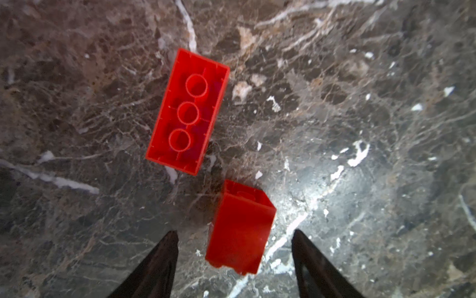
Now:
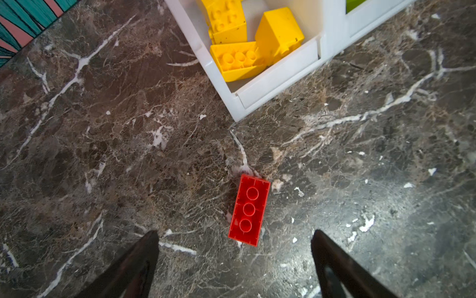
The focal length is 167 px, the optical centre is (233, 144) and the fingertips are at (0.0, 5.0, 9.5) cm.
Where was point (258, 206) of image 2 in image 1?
[204, 110]
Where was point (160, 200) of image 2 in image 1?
[30, 99]
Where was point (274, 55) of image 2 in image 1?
out of view
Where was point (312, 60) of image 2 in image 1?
out of view
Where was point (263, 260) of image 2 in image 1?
[209, 203]
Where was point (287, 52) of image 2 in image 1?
out of view
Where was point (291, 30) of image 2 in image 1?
out of view
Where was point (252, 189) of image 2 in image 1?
[195, 77]
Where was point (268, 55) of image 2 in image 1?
out of view
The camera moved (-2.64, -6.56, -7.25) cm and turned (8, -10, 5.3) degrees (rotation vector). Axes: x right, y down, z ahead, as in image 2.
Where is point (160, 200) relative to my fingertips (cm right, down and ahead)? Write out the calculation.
In image 1: (30, 99)
Lens distortion: small
Without the rotation = (30, 99) rotated by (-8, 10, -5.3) degrees = (91, 143)
Disparity in x = 91 - 160 = -69 px
Pixels from centre = 91 - 233 = -142 px
Depth = (focal length × move right - pixels from centre × move ahead) / disparity = (167 × (-2.64) - (-142) × (-7.25)) / (-69) = (-440.88 - 1029.5) / (-69) = -1470.38 / (-69) = 21.3 cm
Right of the camera ≈ -9.3 cm
Down from the camera ≈ 6.7 cm
Offset = (right, down, depth) - fingertips = (-9.3, 6.7, 21.3) - (0.0, 5.0, 9.5) = (-9.3, 1.7, 11.8) cm
Between the fingers? no
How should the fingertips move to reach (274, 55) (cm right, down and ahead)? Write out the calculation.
In image 1: out of view, so can't triangulate
Depth by eye ≈ 17.7 cm
Right of the camera ≈ 4.3 cm
Down from the camera ≈ -8.8 cm
Offset = (right, down, depth) - fingertips = (4.3, -8.8, 17.7) - (0.0, 5.0, 9.5) = (4.3, -13.8, 8.2) cm
Between the fingers? no
